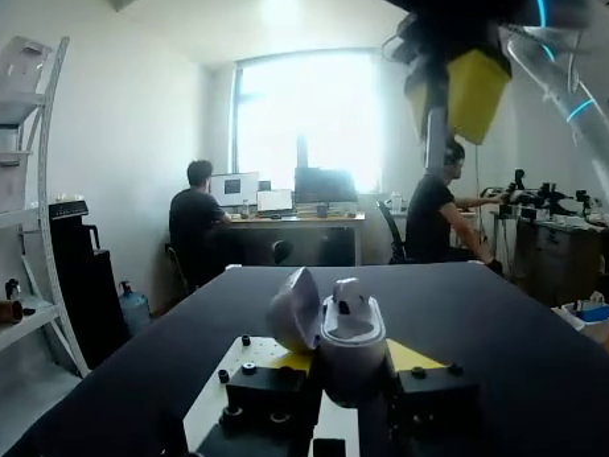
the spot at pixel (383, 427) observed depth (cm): 18.2
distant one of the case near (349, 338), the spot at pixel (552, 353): spot at pixel (552, 353)
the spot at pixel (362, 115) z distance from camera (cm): 267.0
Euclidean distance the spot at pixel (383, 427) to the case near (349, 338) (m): 0.161
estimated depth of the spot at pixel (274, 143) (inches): 116.3
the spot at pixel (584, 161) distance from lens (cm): 197.2
